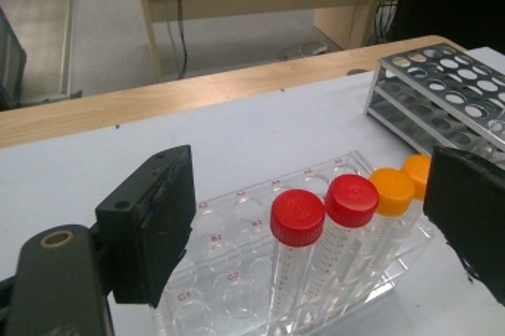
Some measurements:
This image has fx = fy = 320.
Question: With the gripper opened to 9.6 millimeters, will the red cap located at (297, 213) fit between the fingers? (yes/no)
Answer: No

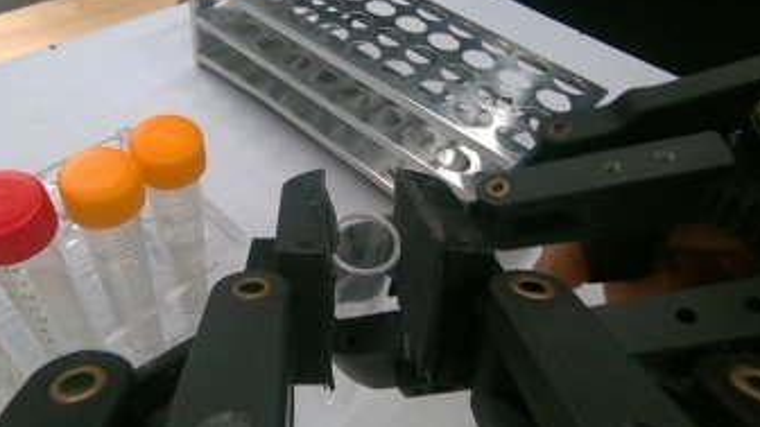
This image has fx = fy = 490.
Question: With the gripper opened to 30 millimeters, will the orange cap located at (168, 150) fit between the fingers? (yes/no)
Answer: Yes

